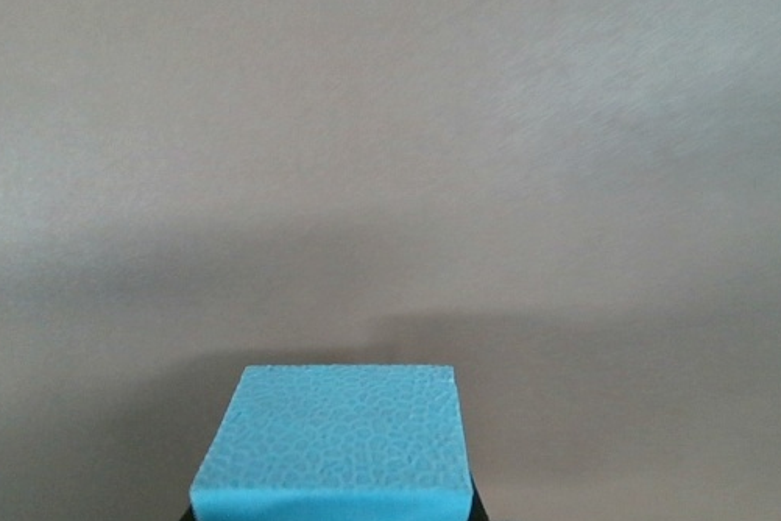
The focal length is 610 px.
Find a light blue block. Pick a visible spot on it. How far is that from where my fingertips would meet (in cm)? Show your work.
Where the fingertips would meet: at (342, 487), depth ≈ 16.4 cm
Light blue block: at (332, 490), depth ≈ 11.6 cm
Ahead = object depth - fingertip depth = 11.6 - 16.4 = -4.8 cm
Right of the fingertips ≈ 0.1 cm
Down from the fingertips ≈ -1.7 cm
Total distance = √(ahead² + right² + down²) = √((-4.8)² + 0.1² + (-1.7)²) = 5.1 cm
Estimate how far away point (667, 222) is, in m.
0.22
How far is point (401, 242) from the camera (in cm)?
22.7
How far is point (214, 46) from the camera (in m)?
0.22
